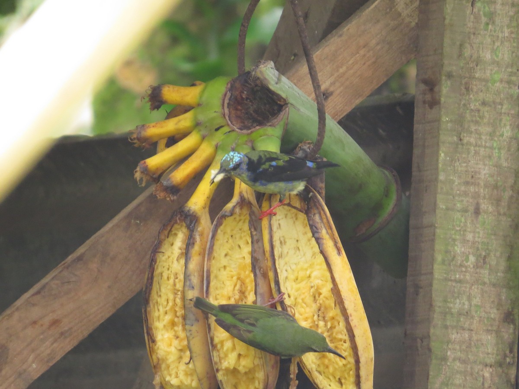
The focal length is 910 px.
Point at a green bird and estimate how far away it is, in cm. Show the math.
Pixel: (267, 329)
Edge pixels: (195, 304), (344, 358)
Size in the image = sqrt((344 - 195)^2 + (358 - 304)^2) = 158 px
Actual size: about 11.6 cm
Distance = focal length * actual size / size in the image = 910 * 11.6 / 158 = 66.8 cm
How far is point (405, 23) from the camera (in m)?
0.863
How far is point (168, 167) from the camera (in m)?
0.743
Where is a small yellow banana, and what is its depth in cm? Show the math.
Pixel: (191, 164)
Edge pixels: (158, 196), (225, 131)
Size in the image = sqrt((225 - 158)^2 + (196 - 131)^2) = 93 px
Actual size: about 7.6 cm
Distance = focal length * actual size / size in the image = 910 * 7.6 / 93 = 74.4 cm
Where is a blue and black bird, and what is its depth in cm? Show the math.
Pixel: (270, 172)
Edge pixels: (213, 174), (337, 166)
Size in the image = sqrt((337 - 213)^2 + (174 - 166)^2) = 124 px
Actual size: about 9.6 cm
Distance = focal length * actual size / size in the image = 910 * 9.6 / 124 = 70.5 cm
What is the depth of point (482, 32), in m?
0.815
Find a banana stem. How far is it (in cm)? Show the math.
Pixel: (346, 183)
Edge pixels: (246, 73), (407, 261)
Size in the image = sqrt((407 - 246)^2 + (261 - 73)^2) = 248 px
Actual size: about 22.3 cm
Distance = focal length * actual size / size in the image = 910 * 22.3 / 248 = 81.8 cm
